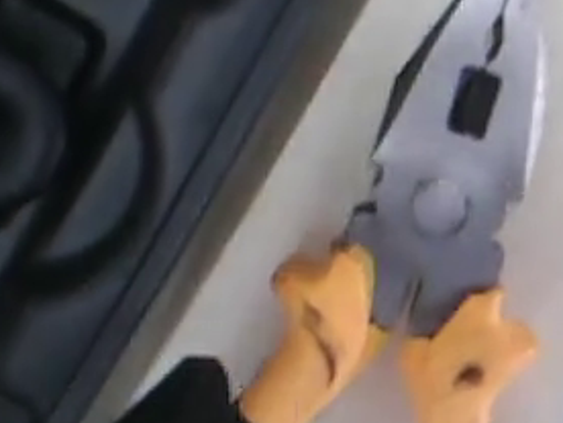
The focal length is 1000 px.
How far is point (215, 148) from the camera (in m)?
0.15
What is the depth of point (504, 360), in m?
0.17
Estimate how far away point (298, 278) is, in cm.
16.4
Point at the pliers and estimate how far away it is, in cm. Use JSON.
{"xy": [455, 174], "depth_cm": 16.3}
